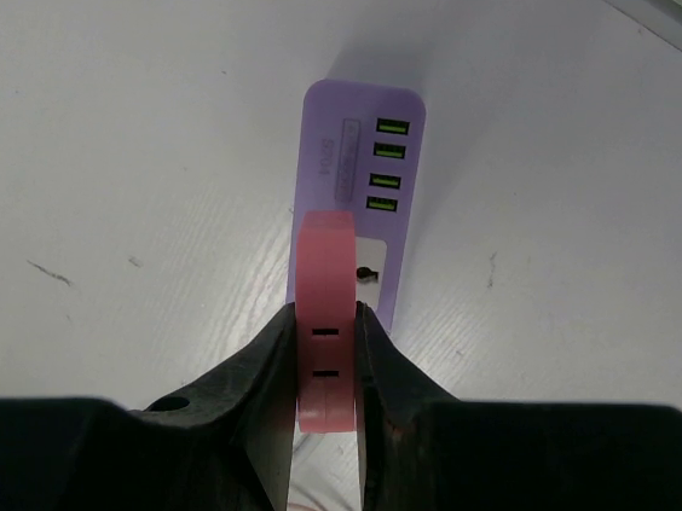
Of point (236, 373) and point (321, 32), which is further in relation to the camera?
point (321, 32)

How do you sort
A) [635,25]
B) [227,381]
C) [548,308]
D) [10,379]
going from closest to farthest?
[227,381], [635,25], [548,308], [10,379]

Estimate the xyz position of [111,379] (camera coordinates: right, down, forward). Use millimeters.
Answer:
(-130, 71, 269)

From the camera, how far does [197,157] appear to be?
228 millimetres

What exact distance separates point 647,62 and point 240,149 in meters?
0.18

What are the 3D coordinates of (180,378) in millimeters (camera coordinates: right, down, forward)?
(-90, 69, 265)

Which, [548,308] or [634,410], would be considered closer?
[634,410]

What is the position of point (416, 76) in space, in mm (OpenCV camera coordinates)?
(33, -79, 210)

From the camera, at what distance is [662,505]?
0.03m

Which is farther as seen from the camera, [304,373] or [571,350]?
[571,350]

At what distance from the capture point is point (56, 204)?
0.24m

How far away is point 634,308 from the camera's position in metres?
0.23

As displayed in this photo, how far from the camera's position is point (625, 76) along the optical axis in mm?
203

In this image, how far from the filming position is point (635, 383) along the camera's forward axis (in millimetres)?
244

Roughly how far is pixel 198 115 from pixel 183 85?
0.01 meters

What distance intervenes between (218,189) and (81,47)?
88 mm

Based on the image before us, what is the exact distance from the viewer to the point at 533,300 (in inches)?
9.27

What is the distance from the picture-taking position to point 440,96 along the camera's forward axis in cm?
21.2

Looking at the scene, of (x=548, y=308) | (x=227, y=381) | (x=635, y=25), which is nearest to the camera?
(x=227, y=381)

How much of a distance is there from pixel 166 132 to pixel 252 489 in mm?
203

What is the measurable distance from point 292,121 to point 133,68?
77 mm

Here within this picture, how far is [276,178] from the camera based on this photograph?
0.23 meters

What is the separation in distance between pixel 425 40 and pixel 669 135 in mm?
117
